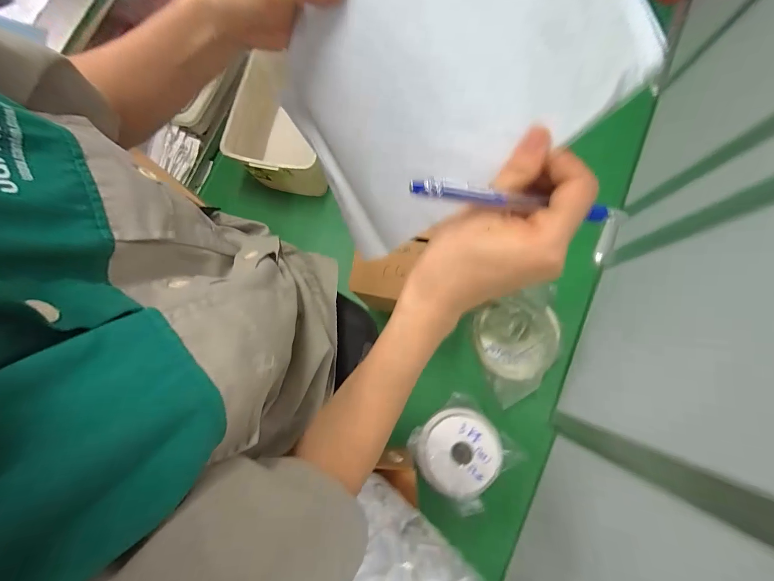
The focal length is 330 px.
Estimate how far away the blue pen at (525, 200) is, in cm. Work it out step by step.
Edge pixels: (409, 185), (609, 216)
True size across the view ~ 11.8 cm
Size in the image = sqrt((609 - 409)**2 + (216 - 185)**2) = 202 px
Distance = focal length * true size / size in the image = 330 * 11.8 / 202 = 19.3 cm
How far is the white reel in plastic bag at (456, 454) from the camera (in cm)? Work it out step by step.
Edge pixels: (412, 431), (482, 509)
True size across the view ~ 39.0 cm
Size in the image = sqrt((482 - 412)**2 + (509 - 431)**2) = 105 px
Distance = focal length * true size / size in the image = 330 * 39.0 / 105 = 122.6 cm
